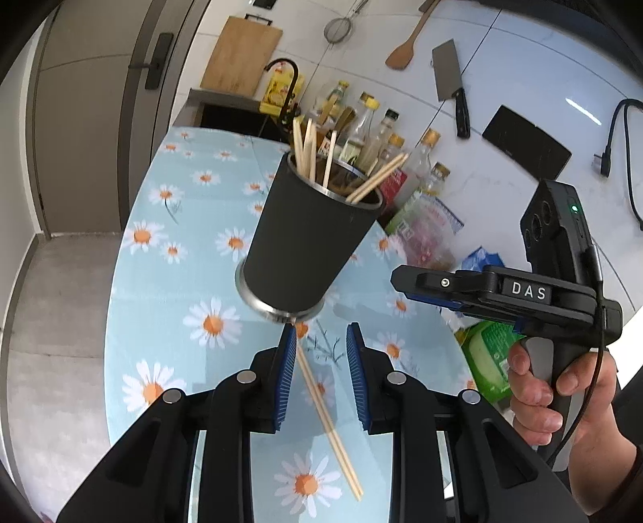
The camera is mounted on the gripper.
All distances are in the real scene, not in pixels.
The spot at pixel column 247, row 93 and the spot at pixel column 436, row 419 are 1242 mm apart.
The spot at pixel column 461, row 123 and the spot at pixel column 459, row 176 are 118 mm apart.
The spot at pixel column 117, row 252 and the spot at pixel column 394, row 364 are 1545 mm apart.
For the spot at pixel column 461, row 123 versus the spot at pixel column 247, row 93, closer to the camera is the spot at pixel column 461, row 123.
